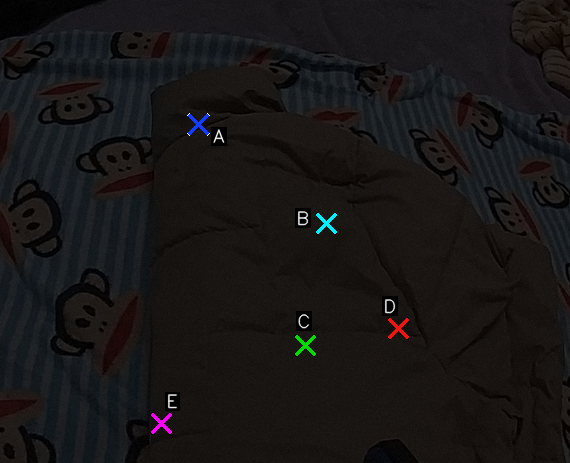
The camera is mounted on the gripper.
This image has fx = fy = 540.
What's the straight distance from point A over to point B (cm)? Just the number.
13.3
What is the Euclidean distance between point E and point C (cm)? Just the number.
9.3
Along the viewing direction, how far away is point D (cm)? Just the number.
31.7
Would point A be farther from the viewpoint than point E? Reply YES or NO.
YES
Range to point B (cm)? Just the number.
34.3
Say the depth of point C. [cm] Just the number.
30.0
